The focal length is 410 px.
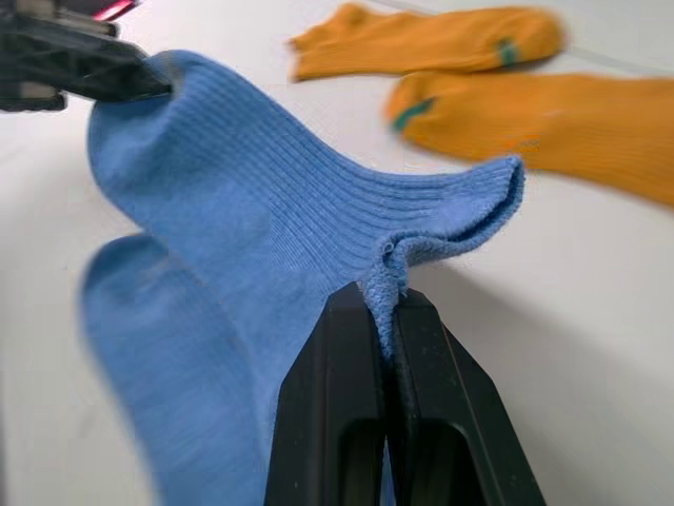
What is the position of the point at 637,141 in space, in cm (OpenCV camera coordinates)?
(14.6, -5.3, 19.6)

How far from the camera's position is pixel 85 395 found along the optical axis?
203mm

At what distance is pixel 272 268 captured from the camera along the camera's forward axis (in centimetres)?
15.3

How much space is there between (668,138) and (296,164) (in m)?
0.176

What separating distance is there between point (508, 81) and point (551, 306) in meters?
0.150

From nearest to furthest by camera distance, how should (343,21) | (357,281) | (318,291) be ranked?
(357,281) → (318,291) → (343,21)

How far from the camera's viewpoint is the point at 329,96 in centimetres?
30.1

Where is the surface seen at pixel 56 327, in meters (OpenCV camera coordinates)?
(-0.163, 0.044, 0.237)

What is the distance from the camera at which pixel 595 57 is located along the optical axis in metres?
0.249

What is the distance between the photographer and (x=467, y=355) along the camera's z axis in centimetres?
6.6

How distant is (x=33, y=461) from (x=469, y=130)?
0.908ft

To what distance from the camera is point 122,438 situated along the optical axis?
0.184m

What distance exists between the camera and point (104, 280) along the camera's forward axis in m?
0.235

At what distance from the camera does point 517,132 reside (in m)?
0.222

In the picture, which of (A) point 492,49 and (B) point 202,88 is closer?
(B) point 202,88

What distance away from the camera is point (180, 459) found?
16.2 centimetres

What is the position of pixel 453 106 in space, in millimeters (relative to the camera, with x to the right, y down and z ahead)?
(70, -86, 244)

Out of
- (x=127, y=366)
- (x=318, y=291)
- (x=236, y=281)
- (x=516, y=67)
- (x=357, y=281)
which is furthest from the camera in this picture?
(x=516, y=67)

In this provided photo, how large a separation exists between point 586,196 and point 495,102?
0.260 feet

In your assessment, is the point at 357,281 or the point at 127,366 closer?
the point at 357,281

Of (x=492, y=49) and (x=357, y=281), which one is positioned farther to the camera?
(x=492, y=49)

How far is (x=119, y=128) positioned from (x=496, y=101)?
0.665 ft

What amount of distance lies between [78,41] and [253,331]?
153mm
